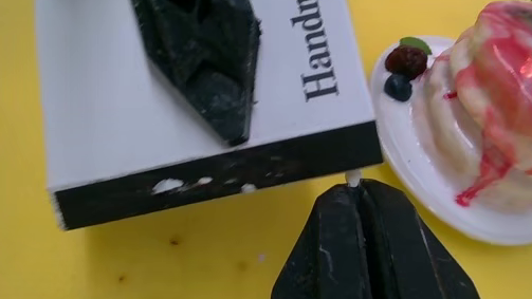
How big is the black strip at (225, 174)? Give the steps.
Actual size ~ 8.0 cm
Edges: (60, 210), (377, 141)
Size in the image = sqrt((377 - 60)**2 + (210 - 141)**2) = 324 px
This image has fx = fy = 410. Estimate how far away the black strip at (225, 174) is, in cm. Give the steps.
Depth = focal length * actual size / size in the image = 410 * 8.0 / 324 = 10.1 cm
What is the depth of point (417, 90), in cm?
19.9
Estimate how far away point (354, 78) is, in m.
0.103
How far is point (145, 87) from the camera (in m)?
0.102
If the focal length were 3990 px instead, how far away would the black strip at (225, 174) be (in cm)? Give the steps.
Depth = focal length * actual size / size in the image = 3990 * 8.0 / 324 = 98.5 cm
